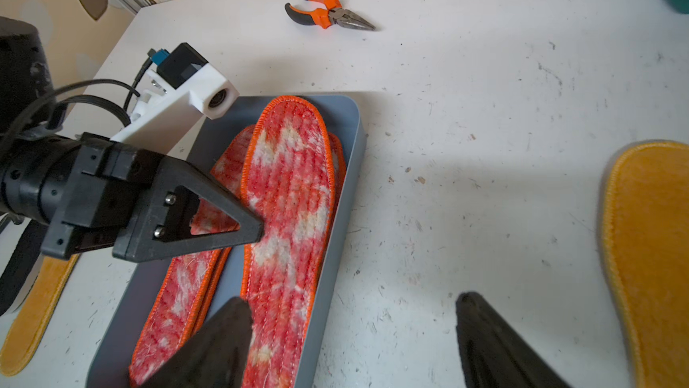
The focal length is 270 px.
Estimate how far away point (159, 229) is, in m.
0.184
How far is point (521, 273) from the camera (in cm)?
18.0
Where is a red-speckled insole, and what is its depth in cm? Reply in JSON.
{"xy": [288, 179], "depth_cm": 22.4}
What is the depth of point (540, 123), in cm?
21.6
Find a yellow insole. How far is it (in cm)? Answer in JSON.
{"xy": [666, 187], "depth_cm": 17.0}
